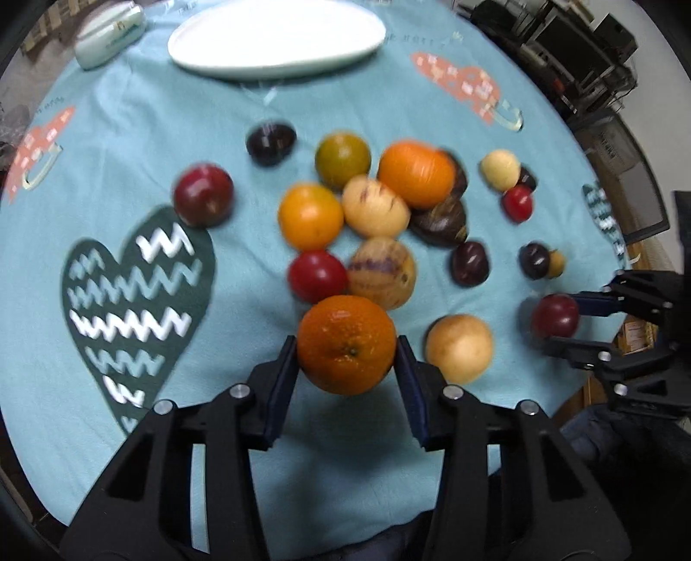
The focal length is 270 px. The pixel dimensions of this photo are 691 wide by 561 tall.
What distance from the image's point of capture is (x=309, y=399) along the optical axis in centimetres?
13.6

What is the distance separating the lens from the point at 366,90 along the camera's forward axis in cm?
21.0

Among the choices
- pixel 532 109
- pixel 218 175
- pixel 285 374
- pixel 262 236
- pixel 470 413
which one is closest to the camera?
pixel 470 413

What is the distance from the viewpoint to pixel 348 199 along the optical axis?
0.144 meters

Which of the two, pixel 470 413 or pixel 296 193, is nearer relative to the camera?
pixel 470 413

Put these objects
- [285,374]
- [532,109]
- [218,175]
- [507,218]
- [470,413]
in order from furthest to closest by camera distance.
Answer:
[532,109] → [507,218] → [218,175] → [285,374] → [470,413]

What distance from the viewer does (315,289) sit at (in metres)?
0.135

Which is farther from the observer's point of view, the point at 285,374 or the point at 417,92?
the point at 417,92

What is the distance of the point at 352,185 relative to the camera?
0.477 feet

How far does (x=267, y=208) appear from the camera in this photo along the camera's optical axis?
16.3 cm

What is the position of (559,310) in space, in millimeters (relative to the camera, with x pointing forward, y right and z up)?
(137, 146, -26)

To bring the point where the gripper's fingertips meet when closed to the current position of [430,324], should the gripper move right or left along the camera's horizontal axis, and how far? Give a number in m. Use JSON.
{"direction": "right", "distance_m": 0.055}

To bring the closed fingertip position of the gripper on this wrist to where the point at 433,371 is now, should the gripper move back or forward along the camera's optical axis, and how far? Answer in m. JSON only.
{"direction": "back", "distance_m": 0.040}

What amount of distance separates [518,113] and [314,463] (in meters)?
0.457

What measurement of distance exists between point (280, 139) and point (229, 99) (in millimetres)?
90

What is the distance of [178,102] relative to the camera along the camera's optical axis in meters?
0.171

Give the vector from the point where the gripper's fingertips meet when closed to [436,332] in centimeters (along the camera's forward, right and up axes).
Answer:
(1.9, 5.5, -0.1)

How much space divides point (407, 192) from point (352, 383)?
0.330 feet

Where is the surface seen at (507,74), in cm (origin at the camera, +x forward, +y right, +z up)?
(29.8, 28.1, 34.7)

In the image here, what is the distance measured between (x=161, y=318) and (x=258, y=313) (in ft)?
0.208

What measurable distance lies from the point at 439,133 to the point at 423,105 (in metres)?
0.039

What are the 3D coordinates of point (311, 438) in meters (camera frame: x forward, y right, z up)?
(0.129, -0.019, -0.094)

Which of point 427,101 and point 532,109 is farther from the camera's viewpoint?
point 532,109

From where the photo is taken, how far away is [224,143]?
17.0 centimetres

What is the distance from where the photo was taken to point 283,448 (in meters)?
0.124

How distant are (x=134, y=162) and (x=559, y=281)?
0.401m

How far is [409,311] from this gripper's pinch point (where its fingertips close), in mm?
53
